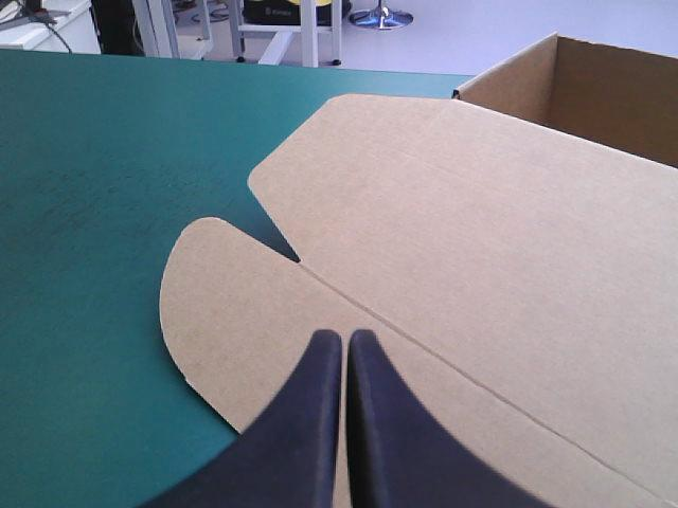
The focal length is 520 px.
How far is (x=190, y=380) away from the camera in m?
0.318

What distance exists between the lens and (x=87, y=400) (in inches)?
12.18

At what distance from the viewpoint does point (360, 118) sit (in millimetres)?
425

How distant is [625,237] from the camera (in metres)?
0.308

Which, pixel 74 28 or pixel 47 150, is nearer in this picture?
pixel 47 150

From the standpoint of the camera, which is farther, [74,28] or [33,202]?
[74,28]

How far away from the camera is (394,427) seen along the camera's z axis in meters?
0.080

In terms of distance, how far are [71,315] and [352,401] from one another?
0.325 meters

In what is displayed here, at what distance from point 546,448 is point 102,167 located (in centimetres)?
45.4

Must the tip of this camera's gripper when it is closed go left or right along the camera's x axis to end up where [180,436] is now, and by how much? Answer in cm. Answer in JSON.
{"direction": "left", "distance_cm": 8.8}

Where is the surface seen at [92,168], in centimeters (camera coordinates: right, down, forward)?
(-24.0, -5.9, 51.6)

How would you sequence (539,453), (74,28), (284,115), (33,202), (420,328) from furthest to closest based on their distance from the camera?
(74,28), (284,115), (33,202), (420,328), (539,453)

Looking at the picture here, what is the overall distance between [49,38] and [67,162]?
1.324 meters

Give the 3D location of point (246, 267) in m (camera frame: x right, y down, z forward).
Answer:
(-0.062, 0.026, 0.359)

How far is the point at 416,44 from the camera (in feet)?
8.616

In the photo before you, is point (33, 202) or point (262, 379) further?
point (33, 202)

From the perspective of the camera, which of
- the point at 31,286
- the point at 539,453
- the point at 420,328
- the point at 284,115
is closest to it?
the point at 539,453

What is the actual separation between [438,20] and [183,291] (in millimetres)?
2876

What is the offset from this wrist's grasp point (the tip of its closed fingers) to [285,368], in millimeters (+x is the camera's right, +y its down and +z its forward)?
(-32, 51, 188)

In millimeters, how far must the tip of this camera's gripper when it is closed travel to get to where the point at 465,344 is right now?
186

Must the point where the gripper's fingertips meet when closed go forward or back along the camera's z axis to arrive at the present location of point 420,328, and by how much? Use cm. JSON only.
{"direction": "forward", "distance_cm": 18.1}

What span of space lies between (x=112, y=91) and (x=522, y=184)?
0.532 meters

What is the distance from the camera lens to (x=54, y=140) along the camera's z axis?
562 mm

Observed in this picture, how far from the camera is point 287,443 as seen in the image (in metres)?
0.074

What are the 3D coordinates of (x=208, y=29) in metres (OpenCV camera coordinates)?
(-0.630, -0.978, 2.571)

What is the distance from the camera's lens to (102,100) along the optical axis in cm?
64.1
